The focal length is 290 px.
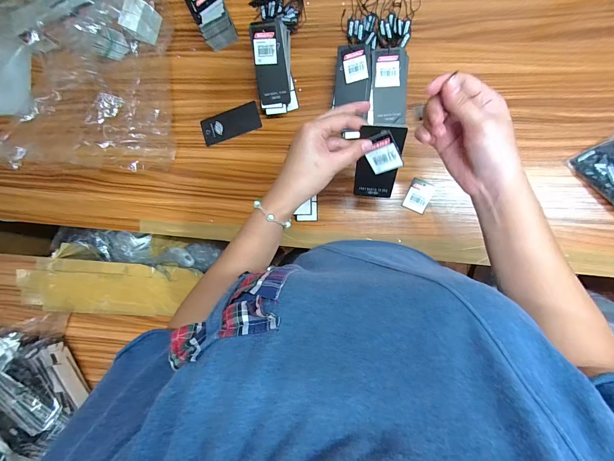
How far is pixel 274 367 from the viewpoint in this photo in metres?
0.165

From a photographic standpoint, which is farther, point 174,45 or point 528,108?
point 174,45

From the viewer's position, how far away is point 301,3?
1.611ft

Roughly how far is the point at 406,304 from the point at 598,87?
0.496 metres

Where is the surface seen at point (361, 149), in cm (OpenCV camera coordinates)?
(5.9, -8.9, 31.6)

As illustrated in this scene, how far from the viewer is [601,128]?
0.424 m

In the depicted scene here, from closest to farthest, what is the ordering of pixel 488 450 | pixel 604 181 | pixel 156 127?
pixel 488 450, pixel 604 181, pixel 156 127

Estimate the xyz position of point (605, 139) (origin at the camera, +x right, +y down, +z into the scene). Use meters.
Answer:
(0.434, -0.132, 0.422)

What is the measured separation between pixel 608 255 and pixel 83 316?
925 millimetres

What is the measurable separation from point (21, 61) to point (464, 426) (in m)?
0.896

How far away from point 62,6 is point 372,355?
72.0 centimetres

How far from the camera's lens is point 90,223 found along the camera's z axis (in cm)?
58.7

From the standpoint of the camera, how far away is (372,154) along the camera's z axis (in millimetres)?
334

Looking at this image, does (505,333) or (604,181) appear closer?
(505,333)

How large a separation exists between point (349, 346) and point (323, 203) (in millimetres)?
338

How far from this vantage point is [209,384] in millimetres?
159

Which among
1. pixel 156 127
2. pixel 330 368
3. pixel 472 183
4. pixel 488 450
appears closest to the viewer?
pixel 488 450

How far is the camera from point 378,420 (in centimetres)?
15.1

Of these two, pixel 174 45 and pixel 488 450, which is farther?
pixel 174 45

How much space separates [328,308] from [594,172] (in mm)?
476

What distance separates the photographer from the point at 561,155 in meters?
0.440

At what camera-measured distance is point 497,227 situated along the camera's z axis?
0.289 meters

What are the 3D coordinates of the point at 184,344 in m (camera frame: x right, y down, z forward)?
(-0.081, 0.075, 0.191)
